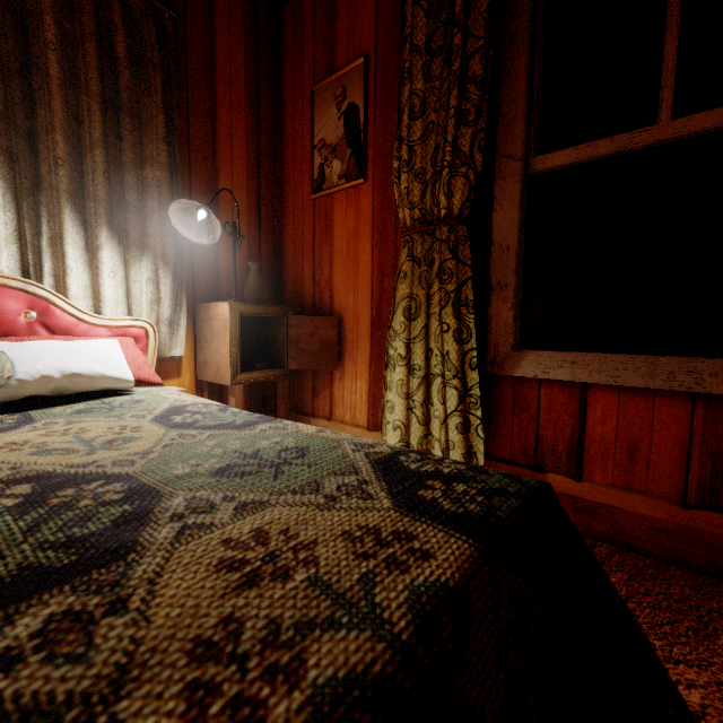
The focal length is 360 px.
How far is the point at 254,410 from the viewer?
236cm

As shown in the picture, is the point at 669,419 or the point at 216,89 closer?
the point at 669,419

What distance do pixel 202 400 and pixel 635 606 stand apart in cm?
153

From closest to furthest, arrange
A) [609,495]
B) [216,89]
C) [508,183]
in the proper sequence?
[609,495] → [508,183] → [216,89]

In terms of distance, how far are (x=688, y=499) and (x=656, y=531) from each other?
6.1 inches

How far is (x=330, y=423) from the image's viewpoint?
2.24 m

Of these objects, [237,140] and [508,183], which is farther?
[237,140]

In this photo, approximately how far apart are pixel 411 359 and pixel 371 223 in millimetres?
813

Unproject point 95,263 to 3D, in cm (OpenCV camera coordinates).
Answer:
(-121, -45, 165)

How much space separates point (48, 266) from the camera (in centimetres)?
151

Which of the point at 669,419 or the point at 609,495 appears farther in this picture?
the point at 609,495

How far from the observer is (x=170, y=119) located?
179cm

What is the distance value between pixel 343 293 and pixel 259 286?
1.77ft

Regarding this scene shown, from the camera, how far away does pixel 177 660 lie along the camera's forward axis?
28cm

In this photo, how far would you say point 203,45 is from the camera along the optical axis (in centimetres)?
204

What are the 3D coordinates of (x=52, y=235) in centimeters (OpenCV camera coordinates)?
(-129, -53, 151)

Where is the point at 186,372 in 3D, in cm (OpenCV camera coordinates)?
(-101, 6, 209)

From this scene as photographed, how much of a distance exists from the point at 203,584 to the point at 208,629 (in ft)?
0.19

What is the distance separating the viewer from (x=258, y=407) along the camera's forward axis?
2365 mm

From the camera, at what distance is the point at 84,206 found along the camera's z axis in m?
1.63

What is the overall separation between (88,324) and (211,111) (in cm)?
143

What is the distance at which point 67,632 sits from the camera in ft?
0.99

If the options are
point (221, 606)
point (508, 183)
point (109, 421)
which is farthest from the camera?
point (508, 183)
